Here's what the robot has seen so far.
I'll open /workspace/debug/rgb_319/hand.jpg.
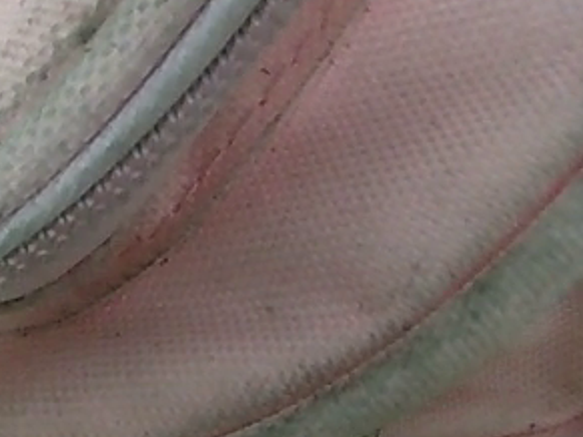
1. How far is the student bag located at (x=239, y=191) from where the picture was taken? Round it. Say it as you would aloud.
seven centimetres
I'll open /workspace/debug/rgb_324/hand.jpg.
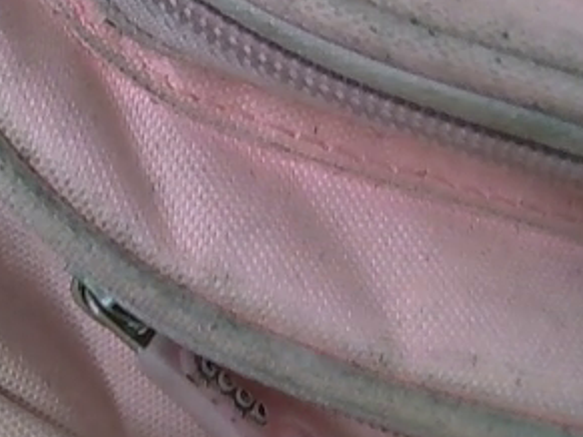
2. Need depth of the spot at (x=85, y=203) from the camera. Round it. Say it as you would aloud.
nine centimetres
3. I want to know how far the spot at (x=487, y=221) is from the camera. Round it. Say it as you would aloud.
ten centimetres
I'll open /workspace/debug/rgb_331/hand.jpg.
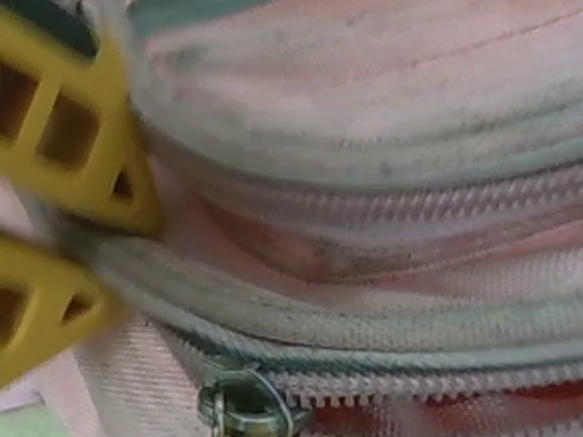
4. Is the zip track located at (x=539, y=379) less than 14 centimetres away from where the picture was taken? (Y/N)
Y
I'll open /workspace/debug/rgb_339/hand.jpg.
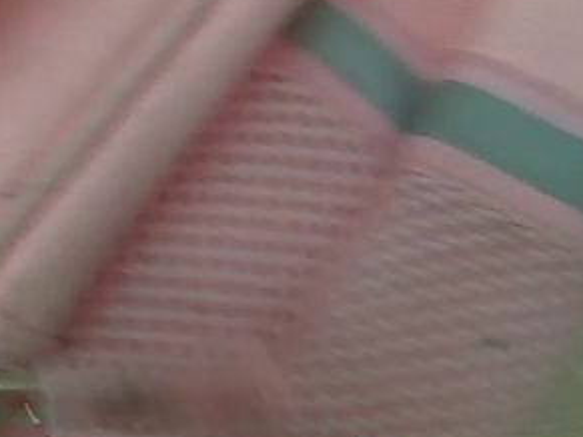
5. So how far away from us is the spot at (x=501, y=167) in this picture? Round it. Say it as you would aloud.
eleven centimetres
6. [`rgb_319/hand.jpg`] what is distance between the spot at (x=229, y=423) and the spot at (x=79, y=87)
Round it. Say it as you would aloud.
three centimetres
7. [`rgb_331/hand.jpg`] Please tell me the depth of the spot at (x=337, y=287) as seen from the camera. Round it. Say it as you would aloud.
eleven centimetres
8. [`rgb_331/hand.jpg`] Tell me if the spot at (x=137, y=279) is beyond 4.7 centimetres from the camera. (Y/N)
Y
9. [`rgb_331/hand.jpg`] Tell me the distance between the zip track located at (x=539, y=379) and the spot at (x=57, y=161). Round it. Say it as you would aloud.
seven centimetres
